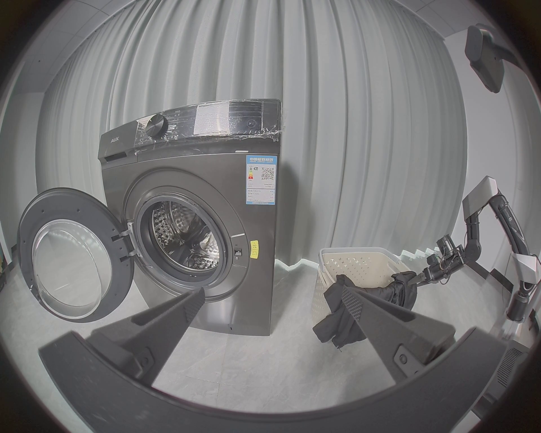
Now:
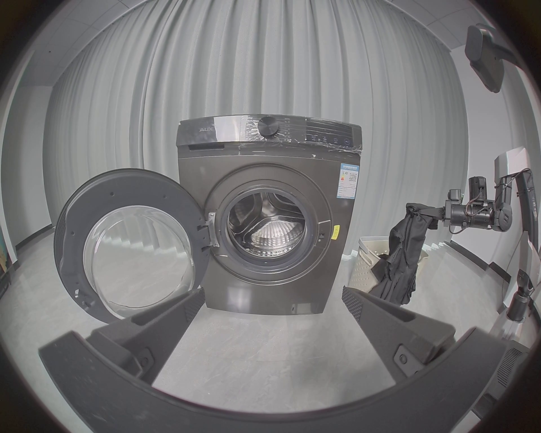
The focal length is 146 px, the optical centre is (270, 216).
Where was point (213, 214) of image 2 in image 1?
[131, 224]
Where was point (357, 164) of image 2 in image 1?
[274, 154]
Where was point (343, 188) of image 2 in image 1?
[254, 190]
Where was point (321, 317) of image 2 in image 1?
[268, 340]
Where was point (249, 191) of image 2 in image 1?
[151, 200]
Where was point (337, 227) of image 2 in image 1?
[255, 242]
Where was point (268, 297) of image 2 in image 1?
[200, 313]
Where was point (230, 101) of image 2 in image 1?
[185, 101]
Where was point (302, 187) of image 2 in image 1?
[202, 192]
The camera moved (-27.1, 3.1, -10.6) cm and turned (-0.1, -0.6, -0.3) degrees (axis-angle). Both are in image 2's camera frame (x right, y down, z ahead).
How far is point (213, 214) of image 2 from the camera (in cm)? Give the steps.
Match in image 1: (131, 224)
Lens distortion: too large to triangulate
Depth ≈ 49.2 cm
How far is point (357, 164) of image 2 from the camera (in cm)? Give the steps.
Match in image 1: (274, 154)
Lens distortion: too large to triangulate
Depth ≈ 41.4 cm
